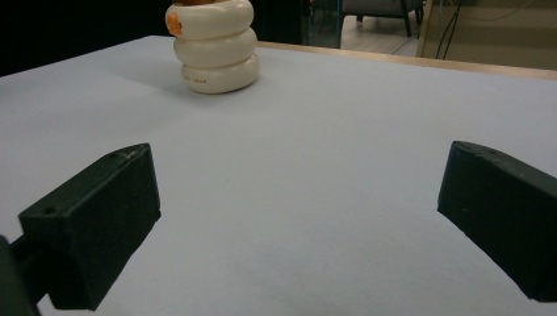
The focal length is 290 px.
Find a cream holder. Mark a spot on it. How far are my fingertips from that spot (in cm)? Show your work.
Where the fingertips would meet: at (300, 174), depth ≈ 11.2 cm
Cream holder: at (216, 42), depth ≈ 32.1 cm
Forward = object depth - fingertip depth = 32.1 - 11.2 = 20.9 cm
Right of the fingertips ≈ -7.9 cm
Down from the fingertips ≈ -13.6 cm
Distance = √(forward² + right² + down²) = √(20.9² + (-7.9)² + (-13.6)²) = 26.2 cm
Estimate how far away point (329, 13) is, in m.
1.837
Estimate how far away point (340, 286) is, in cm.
14.6
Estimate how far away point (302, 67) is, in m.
0.415
